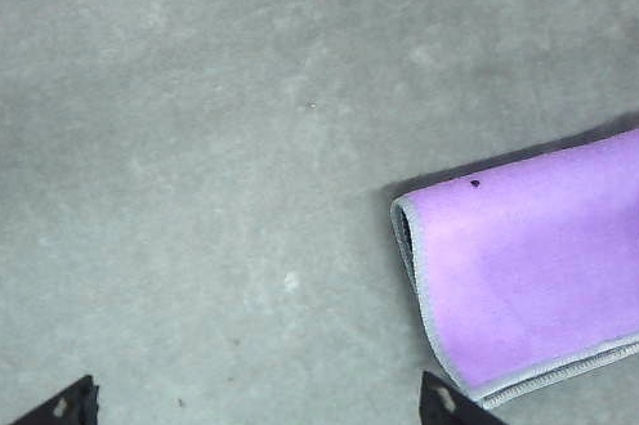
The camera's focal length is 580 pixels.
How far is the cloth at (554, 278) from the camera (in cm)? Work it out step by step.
True size ~ 12.6 cm
Endpoints: (520, 162), (581, 370)
Size in pixels = sqrt((581 - 520)**2 + (370 - 162)**2) = 217 px
Distance from the camera = focal length * true size / size in pixels = 580 * 12.6 / 217 = 33.7 cm
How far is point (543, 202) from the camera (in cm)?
32.3
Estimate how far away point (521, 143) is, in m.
0.338
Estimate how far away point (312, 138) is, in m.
0.321
